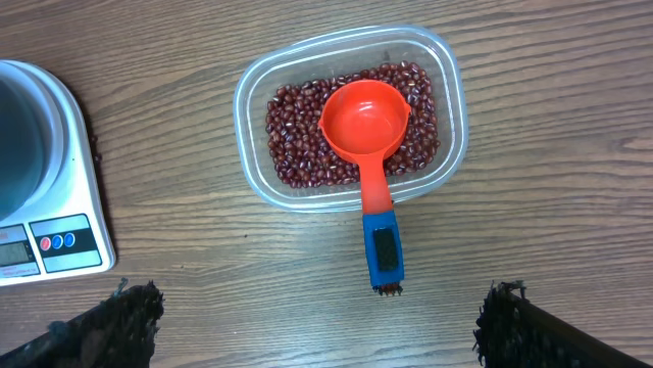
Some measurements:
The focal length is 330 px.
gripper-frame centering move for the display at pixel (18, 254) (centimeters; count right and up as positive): -31.6, -13.7
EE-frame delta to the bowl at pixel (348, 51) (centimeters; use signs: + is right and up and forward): 1.6, 5.8, 17.6
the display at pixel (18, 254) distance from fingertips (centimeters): 40.1
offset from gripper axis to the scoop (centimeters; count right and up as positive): 3.1, 0.5
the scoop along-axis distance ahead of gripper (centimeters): 19.0
